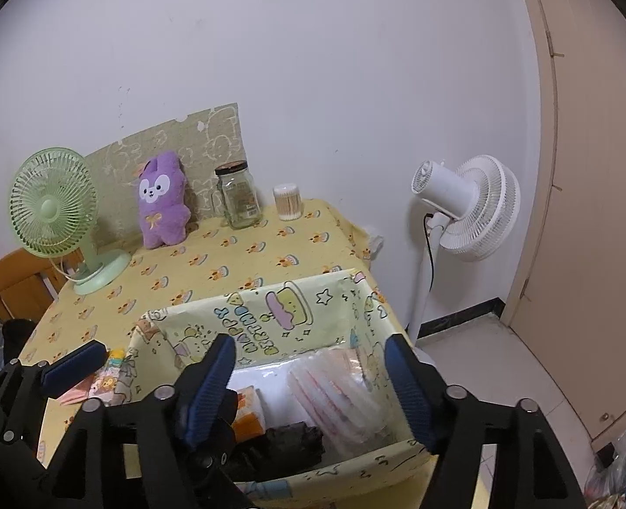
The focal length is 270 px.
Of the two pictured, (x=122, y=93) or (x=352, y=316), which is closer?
(x=352, y=316)

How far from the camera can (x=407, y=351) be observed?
9.5 centimetres

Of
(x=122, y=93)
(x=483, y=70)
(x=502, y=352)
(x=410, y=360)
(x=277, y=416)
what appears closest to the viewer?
(x=410, y=360)

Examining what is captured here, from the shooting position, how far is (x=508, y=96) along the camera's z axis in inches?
24.32

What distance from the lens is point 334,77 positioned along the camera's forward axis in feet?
1.840

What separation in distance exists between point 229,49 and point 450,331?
1363 mm

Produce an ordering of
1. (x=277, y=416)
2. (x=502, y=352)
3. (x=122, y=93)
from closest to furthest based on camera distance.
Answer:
1. (x=277, y=416)
2. (x=122, y=93)
3. (x=502, y=352)

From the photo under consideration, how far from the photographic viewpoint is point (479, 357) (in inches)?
38.18

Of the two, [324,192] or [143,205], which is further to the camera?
[324,192]

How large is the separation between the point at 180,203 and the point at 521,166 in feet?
3.729

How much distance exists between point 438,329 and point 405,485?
112.5 cm

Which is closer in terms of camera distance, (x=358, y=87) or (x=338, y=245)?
(x=338, y=245)

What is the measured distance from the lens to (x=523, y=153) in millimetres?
731

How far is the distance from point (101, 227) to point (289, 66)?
0.672m

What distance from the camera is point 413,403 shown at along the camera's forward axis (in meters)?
0.076

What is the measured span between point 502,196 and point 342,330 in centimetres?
49.9

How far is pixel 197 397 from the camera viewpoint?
71mm

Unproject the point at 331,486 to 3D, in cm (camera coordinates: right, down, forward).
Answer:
(0.9, 10.3, 8.6)

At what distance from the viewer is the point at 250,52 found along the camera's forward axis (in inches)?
19.48

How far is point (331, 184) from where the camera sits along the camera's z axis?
0.698 m

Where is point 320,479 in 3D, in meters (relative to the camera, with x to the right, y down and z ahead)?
(0.004, 0.097, 0.087)

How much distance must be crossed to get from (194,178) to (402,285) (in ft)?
2.467

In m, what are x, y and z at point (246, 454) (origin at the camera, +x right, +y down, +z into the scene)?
(-0.047, 0.140, 0.147)
